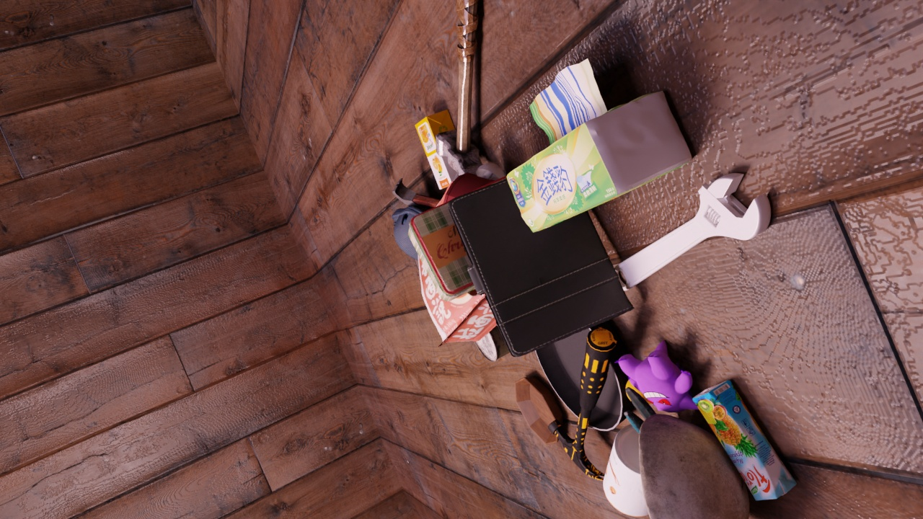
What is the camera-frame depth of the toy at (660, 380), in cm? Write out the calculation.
Opposite edges: (618, 359), (695, 408)
Real size parallel to the image plane ~ 10.8 cm
Apparent size = sqrt((695 - 618)**2 + (408 - 359)**2) = 91 px
Focal length ~ 660 px
Depth = focal length * real size / apparent size = 660 * 10.8 / 91 = 78.3 cm
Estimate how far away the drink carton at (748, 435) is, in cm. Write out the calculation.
Opposite edges: (710, 387), (780, 497)
Real size parallel to the image plane ~ 14.0 cm
Apparent size = sqrt((780 - 710)**2 + (497 - 387)**2) = 130 px
Depth = focal length * real size / apparent size = 660 * 14.0 / 130 = 71.1 cm
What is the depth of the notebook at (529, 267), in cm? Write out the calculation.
Opposite edges: (502, 179), (571, 335)
Real size parallel to the image plane ~ 20.7 cm
Apparent size = sqrt((571 - 502)**2 + (335 - 179)**2) = 171 px
Depth = focal length * real size / apparent size = 660 * 20.7 / 171 = 79.9 cm
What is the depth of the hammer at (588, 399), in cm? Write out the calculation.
Opposite edges: (602, 326), (587, 476)
Real size parallel to the image plane ~ 20.7 cm
Apparent size = sqrt((602 - 587)**2 + (476 - 326)**2) = 151 px
Depth = focal length * real size / apparent size = 660 * 20.7 / 151 = 90.5 cm
